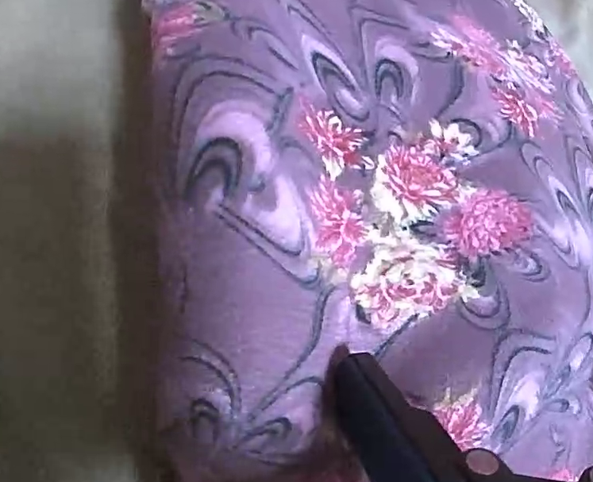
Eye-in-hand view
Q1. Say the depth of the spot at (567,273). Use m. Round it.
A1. 0.14 m

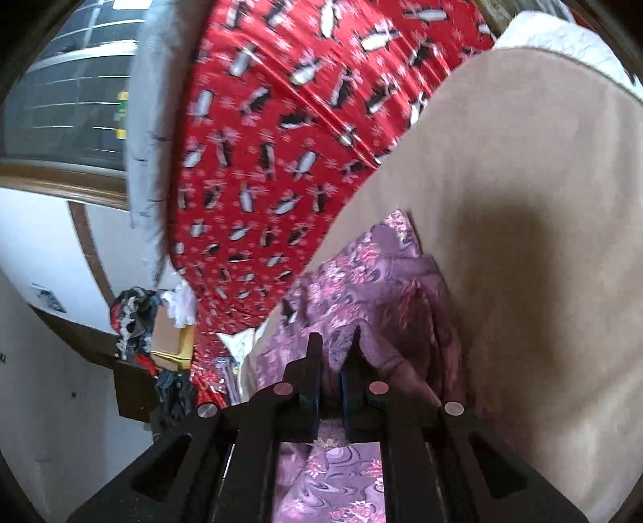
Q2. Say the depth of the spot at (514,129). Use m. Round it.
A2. 0.11 m

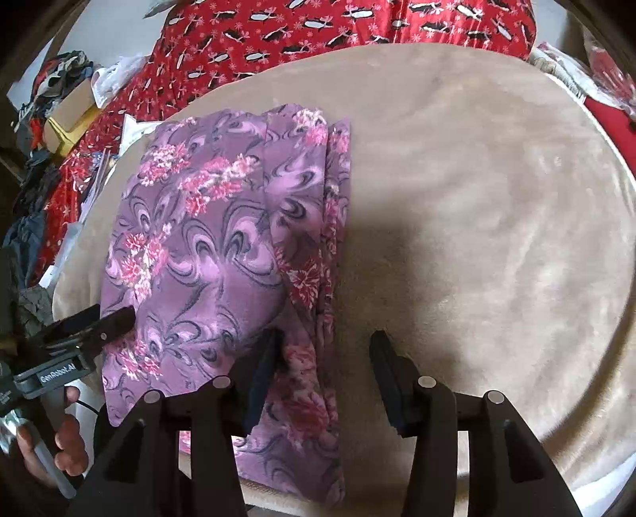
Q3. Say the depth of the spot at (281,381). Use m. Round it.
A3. 0.10 m

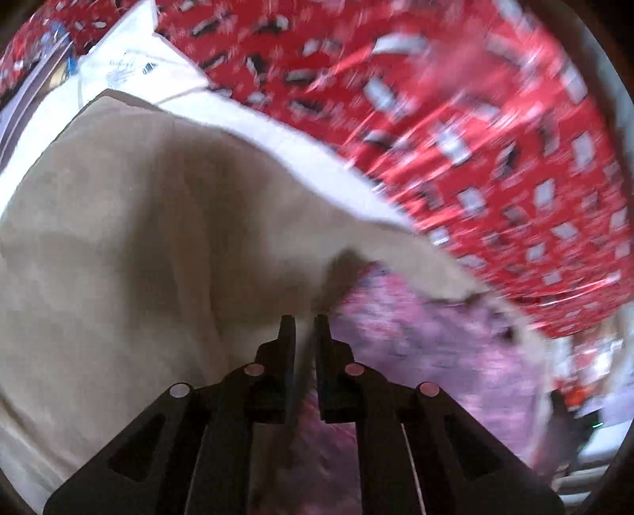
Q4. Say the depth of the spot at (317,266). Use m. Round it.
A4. 0.20 m

